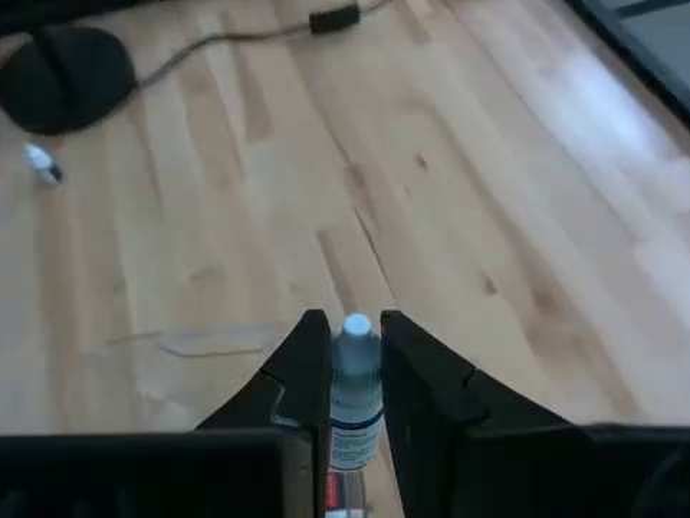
> Need depth of the white cap at (355, 330) from the camera.
Around 106 millimeters.
> depth from camera for the point at (17, 423)
Around 348 millimeters.
> depth check: the point at (634, 297) vs the point at (105, 157), which is farther
The point at (105, 157).
> closer to camera: the point at (505, 154) or the point at (311, 29)?
The point at (505, 154).
> What distance separates the point at (597, 354) from the camera?
Around 386 millimeters.
> What depth would a depth sensor at the camera report for the point at (477, 327)?
Around 396 millimeters.
> Find the real distance, not the image one, between the point at (505, 154) and the white cap at (355, 330).
Around 427 millimeters.
